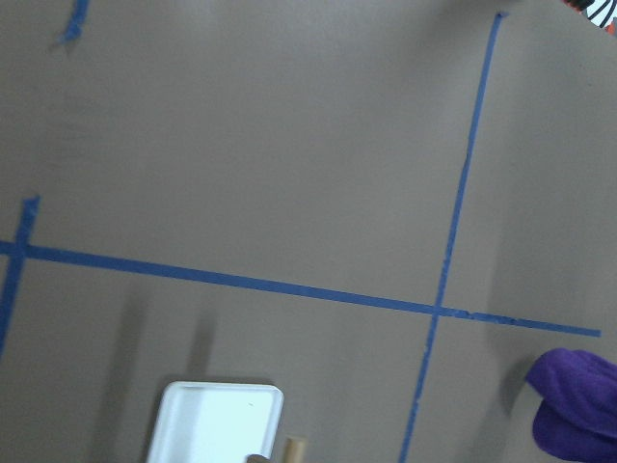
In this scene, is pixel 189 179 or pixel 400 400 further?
pixel 400 400

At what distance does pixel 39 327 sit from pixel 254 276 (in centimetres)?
17.0

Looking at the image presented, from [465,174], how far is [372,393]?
0.855 ft

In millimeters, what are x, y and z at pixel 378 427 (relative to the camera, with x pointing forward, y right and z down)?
(473, 73, 204)

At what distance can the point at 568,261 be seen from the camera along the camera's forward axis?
59.6cm

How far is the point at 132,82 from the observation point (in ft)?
1.138

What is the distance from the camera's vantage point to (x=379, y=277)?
46.2cm

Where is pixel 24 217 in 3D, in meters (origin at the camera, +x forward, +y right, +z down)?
(0.320, -0.204, -0.012)

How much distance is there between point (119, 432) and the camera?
0.358m

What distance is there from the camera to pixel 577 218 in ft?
1.967

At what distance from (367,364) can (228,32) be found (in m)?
0.341

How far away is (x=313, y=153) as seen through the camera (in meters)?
0.420

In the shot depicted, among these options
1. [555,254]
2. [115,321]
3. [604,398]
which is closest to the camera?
[115,321]

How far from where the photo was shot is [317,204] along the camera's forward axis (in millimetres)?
425

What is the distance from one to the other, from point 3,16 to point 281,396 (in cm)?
37.2

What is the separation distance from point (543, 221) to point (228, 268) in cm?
41.0

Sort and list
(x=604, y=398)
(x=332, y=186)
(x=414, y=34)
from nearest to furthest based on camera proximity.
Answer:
(x=332, y=186) → (x=414, y=34) → (x=604, y=398)

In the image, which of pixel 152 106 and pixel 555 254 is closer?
pixel 152 106

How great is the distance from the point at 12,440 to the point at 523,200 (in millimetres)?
565

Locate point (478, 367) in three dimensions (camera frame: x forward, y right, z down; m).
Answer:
(0.534, 0.202, 0.159)

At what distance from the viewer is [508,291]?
548 mm

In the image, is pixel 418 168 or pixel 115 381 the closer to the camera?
pixel 115 381

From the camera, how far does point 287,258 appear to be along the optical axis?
415 millimetres
